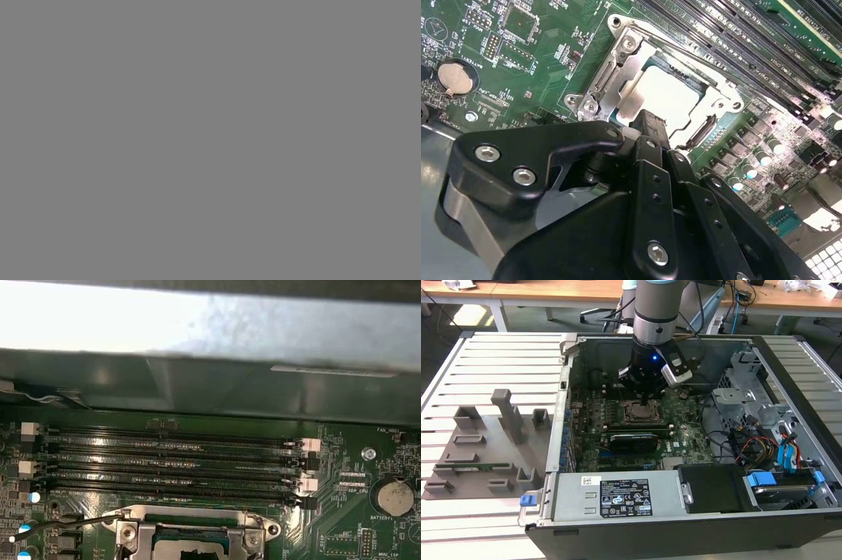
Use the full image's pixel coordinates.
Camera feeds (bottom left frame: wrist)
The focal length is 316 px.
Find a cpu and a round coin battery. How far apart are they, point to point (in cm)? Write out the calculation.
Cpu: at (165, 553), depth ≈ 17.8 cm
Round coin battery: at (395, 498), depth ≈ 17.6 cm
Gap across the image ≈ 13.3 cm
Depth gap = 17.8 - 17.6 = 0.2 cm
Total distance = √(gap across the image² + depth gap²) = √(13.3² + 0.2²) = 13.3 cm
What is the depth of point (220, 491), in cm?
18.1
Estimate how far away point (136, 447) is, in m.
0.182
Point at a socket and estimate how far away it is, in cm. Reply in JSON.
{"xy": [129, 556], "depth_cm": 17.8}
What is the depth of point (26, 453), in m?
0.167
